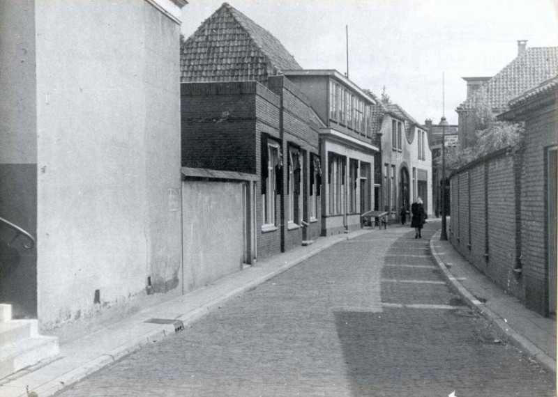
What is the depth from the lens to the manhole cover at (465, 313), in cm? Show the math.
Edge pixels: (453, 312), (474, 314)
Physical span across the line of sight ≈ 34.7 cm
Apparent span = sqrt((474 - 453)^2 + (314 - 312)^2) = 21 px
Focal length ≈ 660 px
Distance = focal length * physical span / apparent span = 660 * 34.7 / 21 = 1090.6 cm
